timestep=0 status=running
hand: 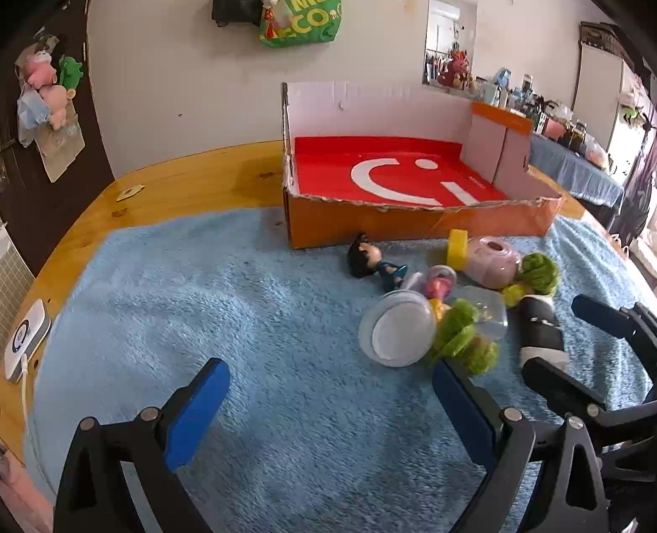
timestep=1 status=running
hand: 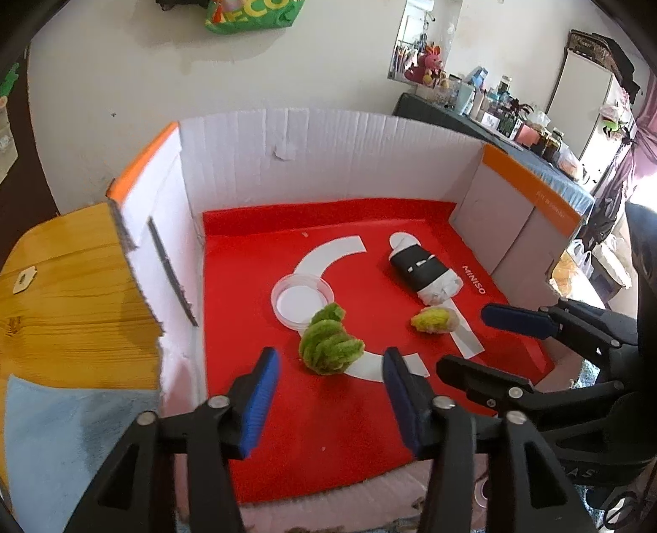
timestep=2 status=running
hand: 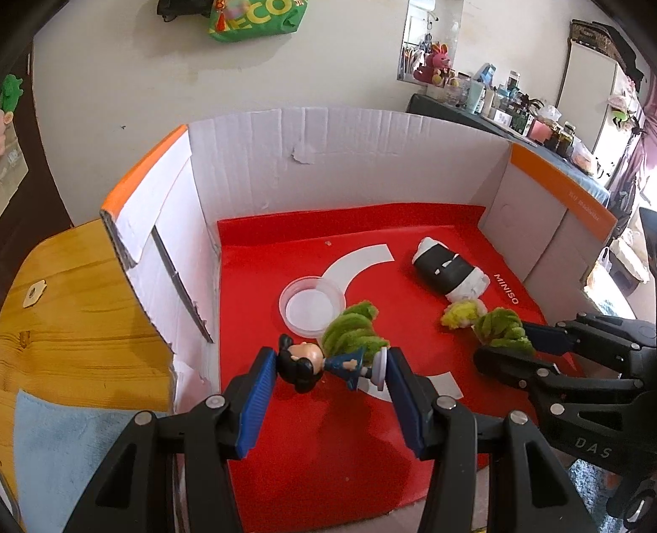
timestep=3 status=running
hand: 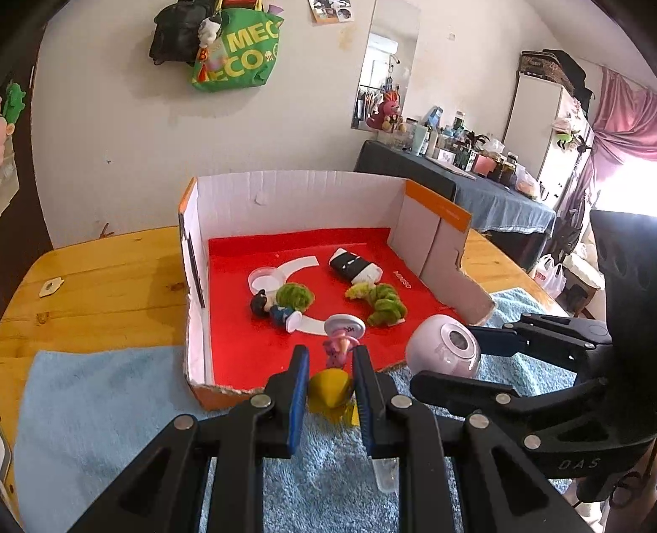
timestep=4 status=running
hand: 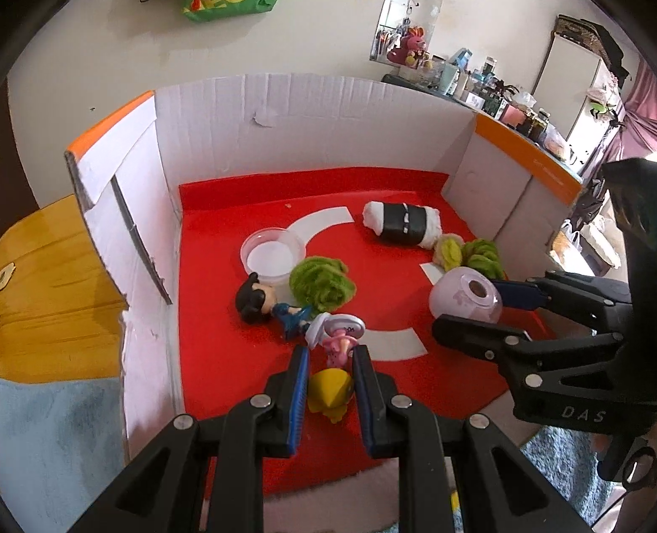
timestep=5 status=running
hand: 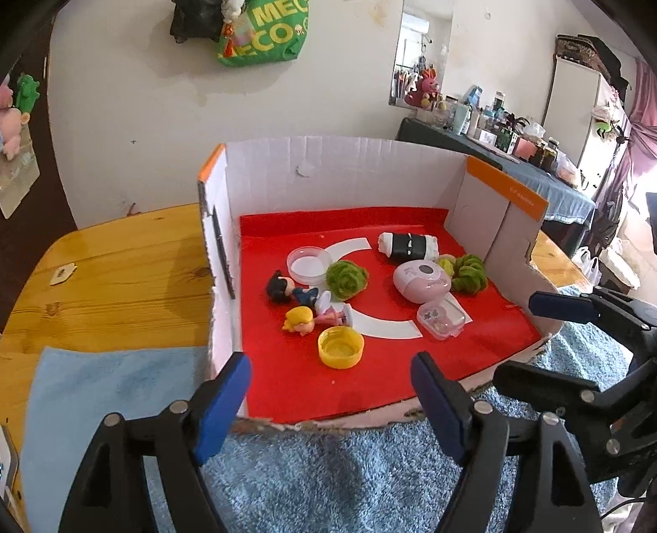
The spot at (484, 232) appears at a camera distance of twenty-six centimetres.
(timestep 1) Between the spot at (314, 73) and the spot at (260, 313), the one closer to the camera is the spot at (260, 313).
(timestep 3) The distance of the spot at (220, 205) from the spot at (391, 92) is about one hundred thirty-four centimetres.
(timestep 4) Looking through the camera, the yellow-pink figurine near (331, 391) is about ten centimetres away.
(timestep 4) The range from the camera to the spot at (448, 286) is fourteen centimetres.
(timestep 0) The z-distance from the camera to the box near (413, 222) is eighteen centimetres.
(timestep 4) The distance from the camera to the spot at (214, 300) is fifteen centimetres.
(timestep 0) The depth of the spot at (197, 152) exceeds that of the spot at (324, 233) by ninety-seven centimetres.
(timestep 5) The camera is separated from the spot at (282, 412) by fourteen centimetres.
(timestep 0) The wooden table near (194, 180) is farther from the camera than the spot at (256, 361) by twenty centimetres.
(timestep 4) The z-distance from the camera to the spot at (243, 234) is eighteen centimetres.
